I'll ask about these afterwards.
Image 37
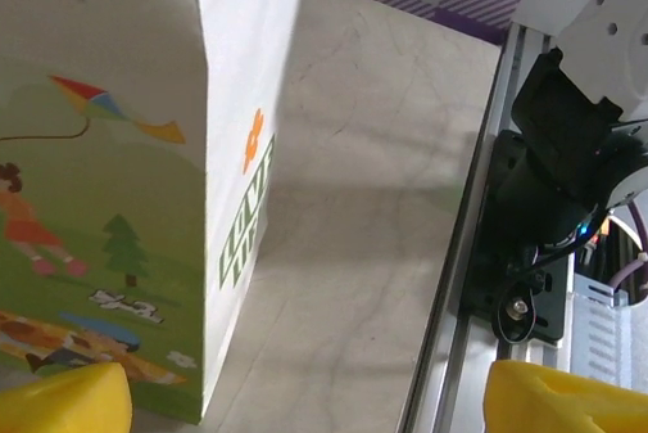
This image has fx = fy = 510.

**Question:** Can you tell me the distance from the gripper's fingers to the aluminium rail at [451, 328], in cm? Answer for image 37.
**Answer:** 27.0

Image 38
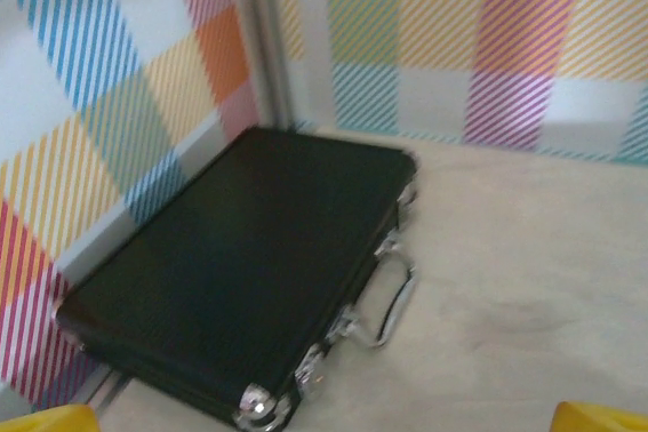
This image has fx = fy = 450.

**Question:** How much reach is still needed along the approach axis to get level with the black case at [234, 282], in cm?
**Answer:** 23.3

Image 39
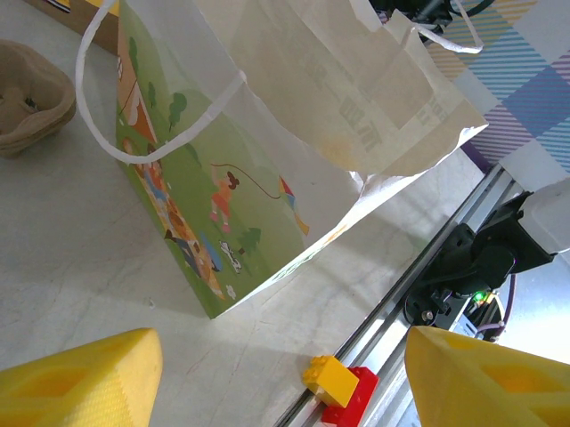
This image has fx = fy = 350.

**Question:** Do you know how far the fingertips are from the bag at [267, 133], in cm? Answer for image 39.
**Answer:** 9.5

